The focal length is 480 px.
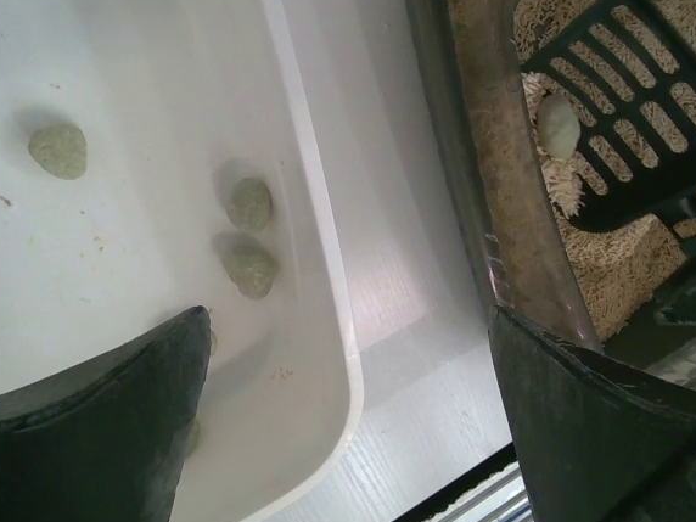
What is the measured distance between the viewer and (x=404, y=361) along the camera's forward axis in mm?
348

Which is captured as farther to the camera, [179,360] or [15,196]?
[15,196]

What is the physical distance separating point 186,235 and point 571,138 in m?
0.226

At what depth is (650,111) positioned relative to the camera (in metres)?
0.240

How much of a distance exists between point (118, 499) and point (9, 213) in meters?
0.201

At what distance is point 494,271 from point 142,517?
23.0 cm

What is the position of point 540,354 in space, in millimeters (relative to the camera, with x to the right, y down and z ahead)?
(44, 21, 107)

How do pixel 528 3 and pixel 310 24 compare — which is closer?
pixel 310 24

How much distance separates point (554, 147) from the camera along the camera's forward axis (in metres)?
0.274

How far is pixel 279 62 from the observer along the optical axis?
18.6 centimetres

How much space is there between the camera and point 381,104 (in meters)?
0.288

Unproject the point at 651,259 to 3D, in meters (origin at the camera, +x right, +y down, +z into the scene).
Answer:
(0.249, -0.001, 0.381)

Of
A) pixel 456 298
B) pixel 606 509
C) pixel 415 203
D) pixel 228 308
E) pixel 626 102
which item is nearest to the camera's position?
pixel 606 509

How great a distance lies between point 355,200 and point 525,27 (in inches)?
6.04

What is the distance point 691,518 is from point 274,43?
0.186 meters

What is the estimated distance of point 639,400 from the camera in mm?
74

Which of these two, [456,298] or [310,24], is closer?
[310,24]

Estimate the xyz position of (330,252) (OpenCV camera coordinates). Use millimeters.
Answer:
(-8, -4, 216)

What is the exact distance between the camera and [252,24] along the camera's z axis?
19.4 centimetres

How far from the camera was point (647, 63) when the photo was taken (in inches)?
8.89

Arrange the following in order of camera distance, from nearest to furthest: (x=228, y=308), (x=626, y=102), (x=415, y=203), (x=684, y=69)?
(x=684, y=69) → (x=626, y=102) → (x=228, y=308) → (x=415, y=203)

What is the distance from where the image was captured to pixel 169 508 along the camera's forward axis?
0.390 ft

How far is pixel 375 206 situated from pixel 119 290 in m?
0.159
